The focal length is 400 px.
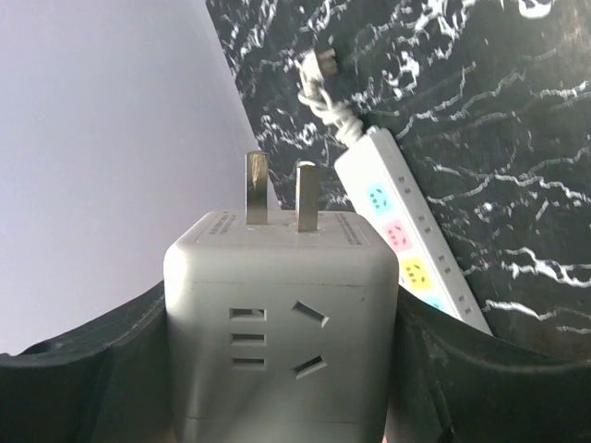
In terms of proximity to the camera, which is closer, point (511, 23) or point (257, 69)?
point (511, 23)

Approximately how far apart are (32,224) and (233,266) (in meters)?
0.582

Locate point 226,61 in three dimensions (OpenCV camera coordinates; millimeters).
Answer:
(-118, -274, 681)

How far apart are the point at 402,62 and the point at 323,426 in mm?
332

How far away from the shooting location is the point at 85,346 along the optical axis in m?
0.073

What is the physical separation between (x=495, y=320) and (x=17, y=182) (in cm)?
62.1

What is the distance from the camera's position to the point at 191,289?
9.5 centimetres

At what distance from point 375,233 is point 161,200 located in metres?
0.574

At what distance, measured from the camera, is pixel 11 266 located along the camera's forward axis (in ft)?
1.775

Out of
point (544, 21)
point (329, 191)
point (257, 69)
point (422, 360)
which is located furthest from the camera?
point (257, 69)

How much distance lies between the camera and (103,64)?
1.988ft

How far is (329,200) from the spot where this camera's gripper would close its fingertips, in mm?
412

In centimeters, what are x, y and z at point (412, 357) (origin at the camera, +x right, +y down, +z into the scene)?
(2.6, 3.1, 9.0)

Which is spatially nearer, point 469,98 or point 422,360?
point 422,360

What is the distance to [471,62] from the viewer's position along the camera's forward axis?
0.981 ft

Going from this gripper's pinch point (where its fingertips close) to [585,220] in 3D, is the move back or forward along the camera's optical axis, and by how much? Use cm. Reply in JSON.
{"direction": "forward", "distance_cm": 12.0}

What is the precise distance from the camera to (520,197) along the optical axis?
0.305 metres

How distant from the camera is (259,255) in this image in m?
0.096

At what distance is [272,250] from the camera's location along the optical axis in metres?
0.097

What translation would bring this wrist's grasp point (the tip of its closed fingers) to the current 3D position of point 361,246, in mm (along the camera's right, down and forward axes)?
(21, -13, -50)

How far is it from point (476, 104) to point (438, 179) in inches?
3.18

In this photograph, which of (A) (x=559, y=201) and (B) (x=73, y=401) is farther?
(A) (x=559, y=201)

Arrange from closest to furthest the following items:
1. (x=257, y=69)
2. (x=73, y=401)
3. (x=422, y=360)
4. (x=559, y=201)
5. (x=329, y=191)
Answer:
1. (x=73, y=401)
2. (x=422, y=360)
3. (x=559, y=201)
4. (x=329, y=191)
5. (x=257, y=69)

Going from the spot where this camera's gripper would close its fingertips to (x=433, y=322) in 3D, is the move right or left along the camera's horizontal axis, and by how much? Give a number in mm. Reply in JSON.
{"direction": "right", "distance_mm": 36}

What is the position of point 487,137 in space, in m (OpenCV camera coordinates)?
(0.148, -0.065, 0.310)

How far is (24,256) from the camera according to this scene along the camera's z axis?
1.798 ft

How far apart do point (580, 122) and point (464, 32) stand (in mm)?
104
